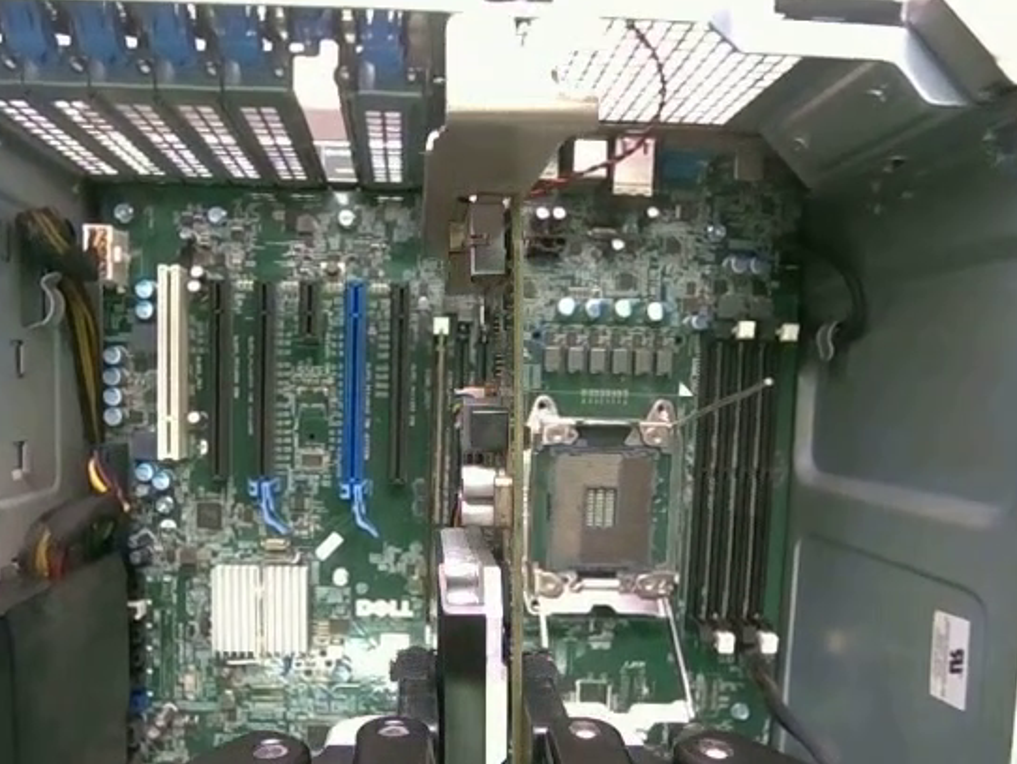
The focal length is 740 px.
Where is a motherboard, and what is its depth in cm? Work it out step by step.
Position in the image: (306, 402)
Edges: (129, 480), (787, 446)
Size in pixels = sqrt((787 - 129)^2 + (480 - 446)^2) = 659 px
Actual size ≈ 30.7 cm
Depth = focal length * actual size / size in pixels = 740 * 30.7 / 659 = 34.5 cm
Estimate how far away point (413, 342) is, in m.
0.339
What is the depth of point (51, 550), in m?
0.273
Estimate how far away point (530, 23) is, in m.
0.192
